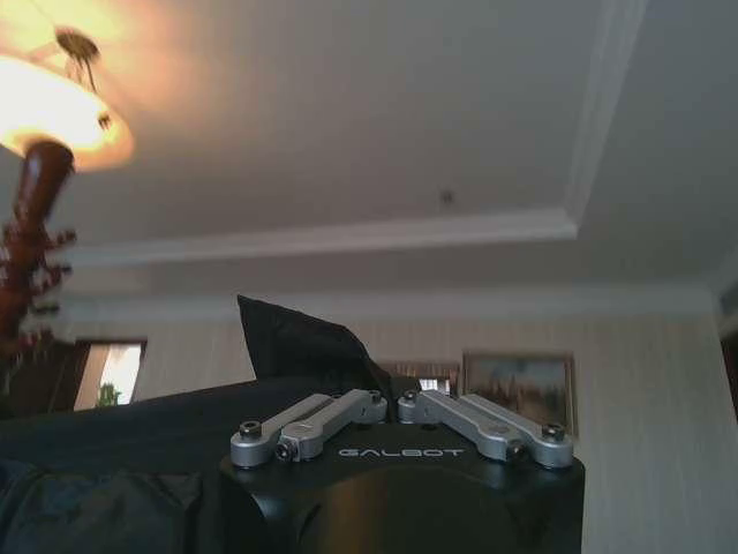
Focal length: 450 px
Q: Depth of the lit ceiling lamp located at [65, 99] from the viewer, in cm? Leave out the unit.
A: 146.3
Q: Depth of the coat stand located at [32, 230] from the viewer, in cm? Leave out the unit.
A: 87.9
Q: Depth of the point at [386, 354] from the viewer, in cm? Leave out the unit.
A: 376.3
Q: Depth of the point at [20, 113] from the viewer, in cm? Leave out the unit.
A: 151.6
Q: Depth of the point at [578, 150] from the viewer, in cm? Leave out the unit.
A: 214.2
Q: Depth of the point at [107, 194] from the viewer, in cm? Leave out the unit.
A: 283.7
